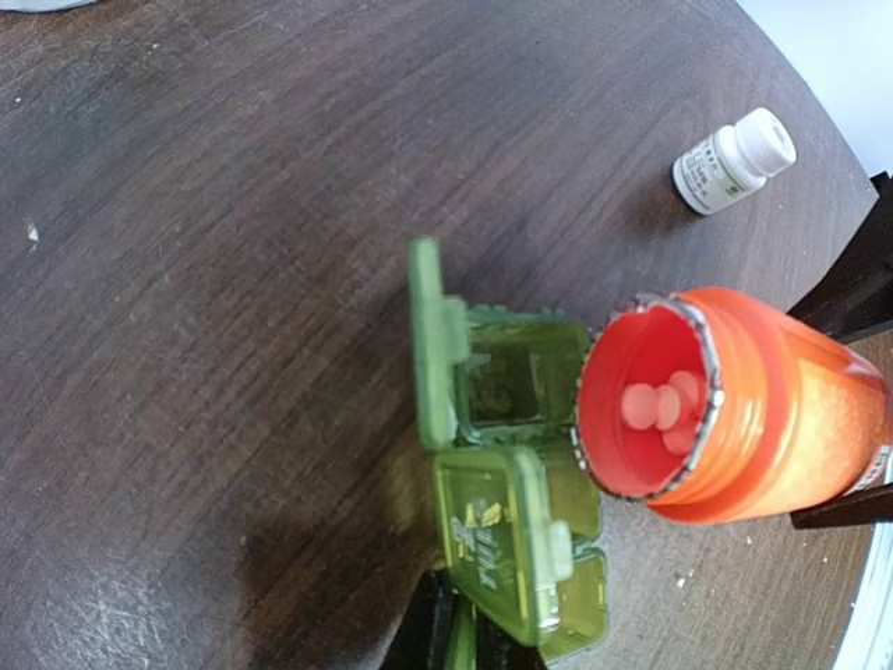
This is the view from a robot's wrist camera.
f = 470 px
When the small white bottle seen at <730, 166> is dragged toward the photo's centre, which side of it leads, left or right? Left
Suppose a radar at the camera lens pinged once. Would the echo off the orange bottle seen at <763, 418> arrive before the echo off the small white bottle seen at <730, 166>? Yes
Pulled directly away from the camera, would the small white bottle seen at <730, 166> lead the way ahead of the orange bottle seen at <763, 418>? Yes
